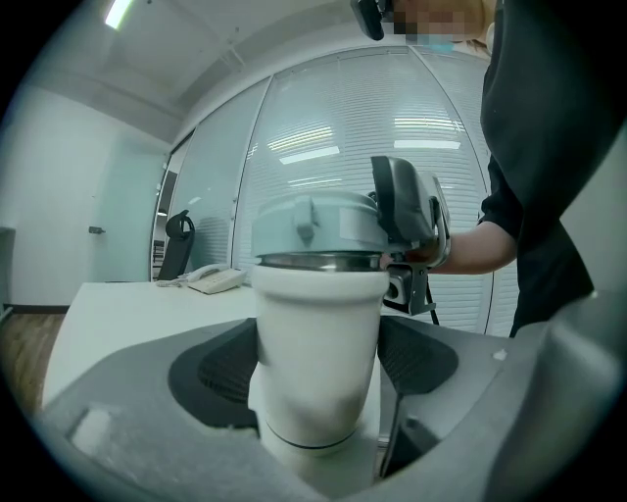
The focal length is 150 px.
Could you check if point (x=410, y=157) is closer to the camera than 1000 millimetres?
Yes
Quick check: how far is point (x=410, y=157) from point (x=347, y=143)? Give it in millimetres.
267
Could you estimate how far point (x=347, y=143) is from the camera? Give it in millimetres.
550
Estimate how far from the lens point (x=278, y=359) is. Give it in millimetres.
62
